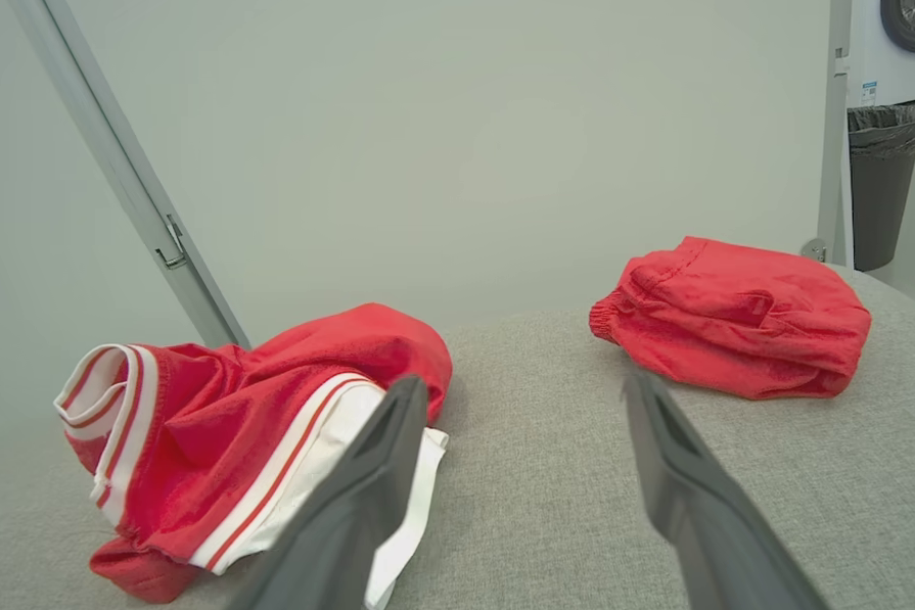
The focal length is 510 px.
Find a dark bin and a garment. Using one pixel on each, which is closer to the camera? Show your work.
Dark bin: pixel (891, 138), depth ≈ 91.9 cm
Garment: pixel (741, 319), depth ≈ 29.5 cm
Depths: 29.5 < 91.9
Closer to the camera: garment
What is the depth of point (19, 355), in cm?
82.4
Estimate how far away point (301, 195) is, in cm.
71.1
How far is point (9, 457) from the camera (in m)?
0.456
